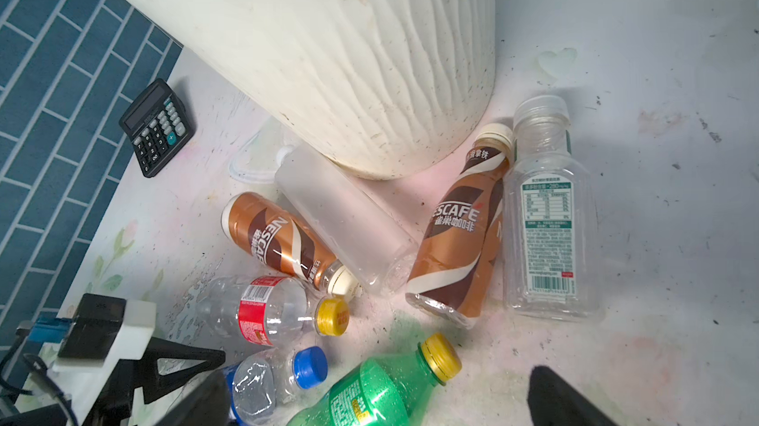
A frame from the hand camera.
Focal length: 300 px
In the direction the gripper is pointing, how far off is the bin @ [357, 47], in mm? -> 137 mm forward.
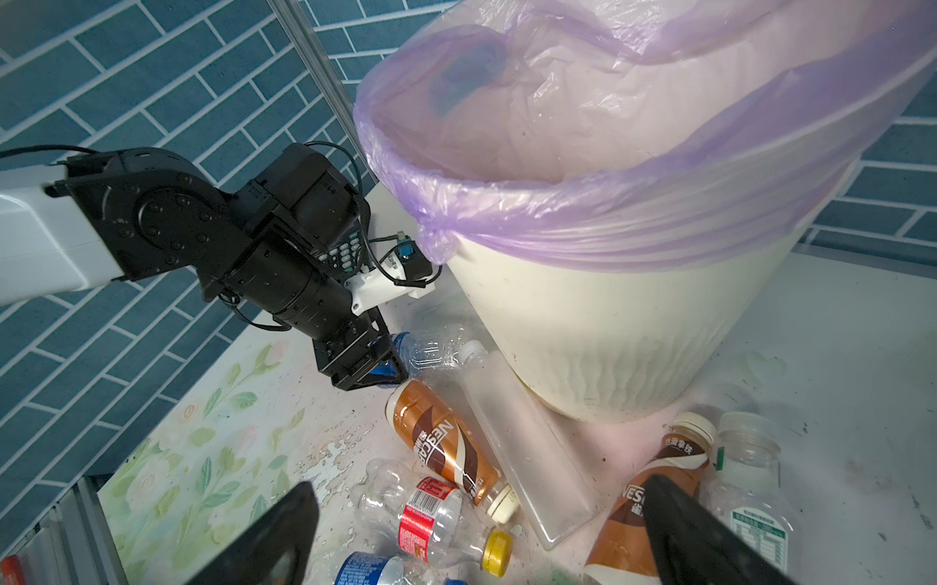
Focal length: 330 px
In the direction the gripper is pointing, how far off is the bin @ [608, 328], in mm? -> 91 mm forward.
